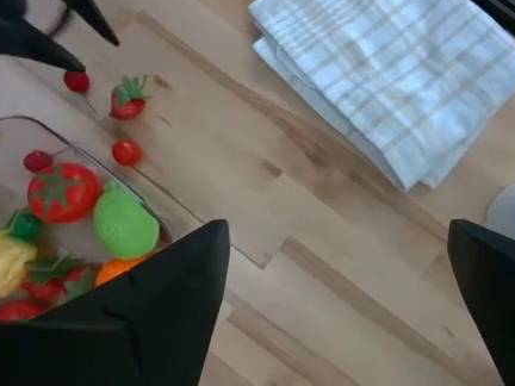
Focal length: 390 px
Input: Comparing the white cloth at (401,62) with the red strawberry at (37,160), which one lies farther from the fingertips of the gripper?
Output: The red strawberry.
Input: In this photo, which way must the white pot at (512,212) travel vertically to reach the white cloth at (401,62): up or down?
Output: Up.
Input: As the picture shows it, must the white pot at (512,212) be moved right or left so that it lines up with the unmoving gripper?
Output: Left.
